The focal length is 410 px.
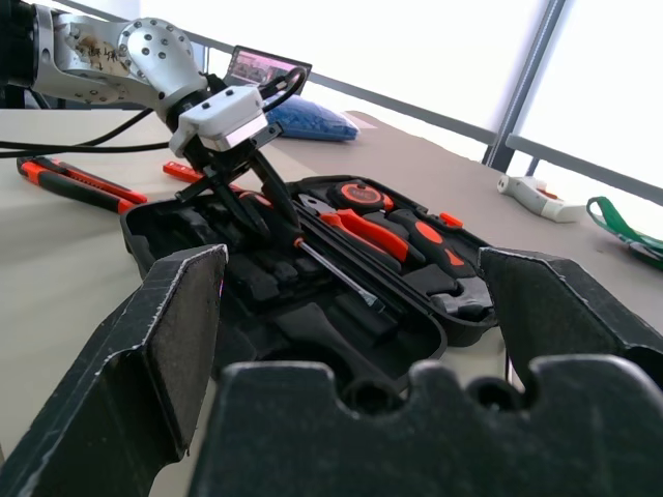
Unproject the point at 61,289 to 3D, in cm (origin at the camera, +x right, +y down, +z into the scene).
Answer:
(-17.9, 2.9, 27.2)

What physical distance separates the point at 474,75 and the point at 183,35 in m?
0.742

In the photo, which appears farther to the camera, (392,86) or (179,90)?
(392,86)

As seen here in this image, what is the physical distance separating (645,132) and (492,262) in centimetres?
84.8

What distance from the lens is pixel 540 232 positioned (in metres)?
0.535

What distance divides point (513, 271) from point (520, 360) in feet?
0.061

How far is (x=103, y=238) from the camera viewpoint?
336 mm

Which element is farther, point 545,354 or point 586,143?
point 586,143

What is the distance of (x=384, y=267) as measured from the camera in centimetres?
32.3

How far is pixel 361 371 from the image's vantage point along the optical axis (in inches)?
8.97

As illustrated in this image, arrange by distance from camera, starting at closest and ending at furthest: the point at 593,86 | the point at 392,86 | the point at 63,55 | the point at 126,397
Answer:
the point at 126,397, the point at 63,55, the point at 593,86, the point at 392,86

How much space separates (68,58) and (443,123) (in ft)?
2.666

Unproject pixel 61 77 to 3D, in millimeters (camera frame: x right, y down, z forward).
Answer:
(-192, -122, 291)

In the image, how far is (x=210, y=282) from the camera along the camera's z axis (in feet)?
0.296

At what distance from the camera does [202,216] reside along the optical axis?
350mm

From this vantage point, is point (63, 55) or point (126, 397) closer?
point (126, 397)

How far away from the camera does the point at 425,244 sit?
369 millimetres

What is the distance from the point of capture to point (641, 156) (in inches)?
28.82

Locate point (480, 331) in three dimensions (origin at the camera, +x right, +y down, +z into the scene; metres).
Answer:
(0.111, 0.062, 0.294)

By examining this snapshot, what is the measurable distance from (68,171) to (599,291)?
1.423ft

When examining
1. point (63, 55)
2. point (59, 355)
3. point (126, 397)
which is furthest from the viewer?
point (63, 55)

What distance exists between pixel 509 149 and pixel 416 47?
324 millimetres

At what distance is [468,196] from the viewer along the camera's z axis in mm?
613
